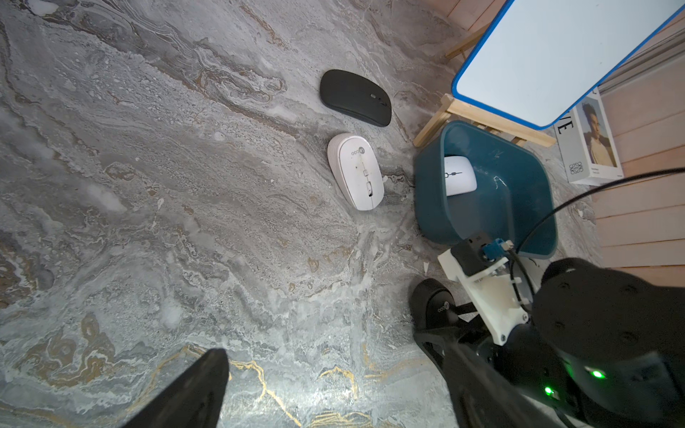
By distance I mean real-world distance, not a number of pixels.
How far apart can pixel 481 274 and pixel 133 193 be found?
32.6 centimetres

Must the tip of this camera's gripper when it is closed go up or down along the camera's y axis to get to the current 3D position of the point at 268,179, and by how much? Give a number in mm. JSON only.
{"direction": "up", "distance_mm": 91}

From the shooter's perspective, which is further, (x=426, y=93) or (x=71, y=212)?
(x=426, y=93)

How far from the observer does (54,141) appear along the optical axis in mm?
205

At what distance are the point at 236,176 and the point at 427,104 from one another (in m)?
0.33

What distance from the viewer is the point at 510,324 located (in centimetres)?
21.9

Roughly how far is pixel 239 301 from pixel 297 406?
112mm

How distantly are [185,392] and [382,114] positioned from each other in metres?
0.34

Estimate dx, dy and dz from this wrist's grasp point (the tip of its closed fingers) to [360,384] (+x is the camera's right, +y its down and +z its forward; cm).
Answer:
(2.7, 12.3, 17.1)

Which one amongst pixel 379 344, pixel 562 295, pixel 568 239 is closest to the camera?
pixel 562 295

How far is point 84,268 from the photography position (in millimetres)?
196

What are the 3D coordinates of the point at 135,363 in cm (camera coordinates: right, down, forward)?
(-16.6, 11.3, 19.7)

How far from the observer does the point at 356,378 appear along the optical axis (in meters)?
0.27

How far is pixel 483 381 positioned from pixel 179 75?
0.34 metres

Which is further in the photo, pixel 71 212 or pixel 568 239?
pixel 568 239

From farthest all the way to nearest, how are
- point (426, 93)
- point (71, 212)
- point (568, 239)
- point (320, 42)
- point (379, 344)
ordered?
point (568, 239) → point (426, 93) → point (320, 42) → point (379, 344) → point (71, 212)

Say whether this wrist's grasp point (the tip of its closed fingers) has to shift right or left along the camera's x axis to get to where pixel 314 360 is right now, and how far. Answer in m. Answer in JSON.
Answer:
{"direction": "left", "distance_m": 0.023}

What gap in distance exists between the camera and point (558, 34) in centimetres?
26.1

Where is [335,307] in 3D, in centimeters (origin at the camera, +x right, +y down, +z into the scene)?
(-0.1, 9.6, 27.2)

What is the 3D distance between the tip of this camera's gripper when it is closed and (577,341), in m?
0.14

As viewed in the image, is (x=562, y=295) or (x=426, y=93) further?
(x=426, y=93)

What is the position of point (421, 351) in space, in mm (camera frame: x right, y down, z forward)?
(108, 160, 305)

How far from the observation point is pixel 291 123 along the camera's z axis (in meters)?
0.30

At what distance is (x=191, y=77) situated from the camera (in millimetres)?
260

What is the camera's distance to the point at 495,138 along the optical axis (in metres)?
0.35

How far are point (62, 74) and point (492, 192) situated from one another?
22.17 inches

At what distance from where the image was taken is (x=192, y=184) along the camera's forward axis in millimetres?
240
